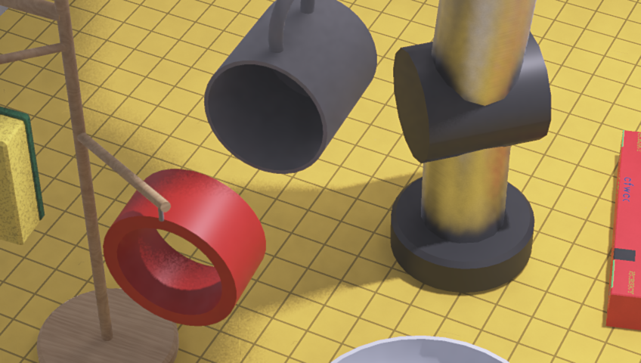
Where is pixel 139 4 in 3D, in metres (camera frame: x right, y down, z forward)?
(-0.174, -0.169, 1.658)

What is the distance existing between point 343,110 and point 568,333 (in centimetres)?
29.6

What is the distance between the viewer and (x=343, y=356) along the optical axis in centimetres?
123.7

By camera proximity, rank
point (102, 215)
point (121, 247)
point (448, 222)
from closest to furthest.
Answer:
point (121, 247) → point (448, 222) → point (102, 215)

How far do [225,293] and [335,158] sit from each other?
39.3 cm

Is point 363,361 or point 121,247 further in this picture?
point 363,361

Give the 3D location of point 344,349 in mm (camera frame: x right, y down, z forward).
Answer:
(18, 129, 1334)

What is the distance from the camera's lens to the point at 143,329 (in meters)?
1.332

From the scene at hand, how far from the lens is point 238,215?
1.120 metres

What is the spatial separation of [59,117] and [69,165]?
0.066 m

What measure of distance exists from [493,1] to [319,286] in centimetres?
31.6

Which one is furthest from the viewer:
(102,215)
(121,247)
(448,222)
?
(102,215)

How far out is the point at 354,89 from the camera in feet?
3.894

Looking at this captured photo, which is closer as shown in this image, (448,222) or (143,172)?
(448,222)

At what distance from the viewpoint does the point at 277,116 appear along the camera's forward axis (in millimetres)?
1236

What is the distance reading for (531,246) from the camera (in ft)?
4.580

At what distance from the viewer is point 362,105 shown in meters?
1.546

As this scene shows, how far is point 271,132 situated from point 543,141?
36.7 cm

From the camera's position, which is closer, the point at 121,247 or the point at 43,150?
the point at 121,247

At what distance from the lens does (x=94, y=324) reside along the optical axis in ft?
4.382

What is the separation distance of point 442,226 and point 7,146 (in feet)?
1.424

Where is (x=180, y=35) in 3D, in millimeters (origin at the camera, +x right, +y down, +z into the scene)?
(-132, -136, 1623)

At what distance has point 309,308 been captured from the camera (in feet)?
4.481
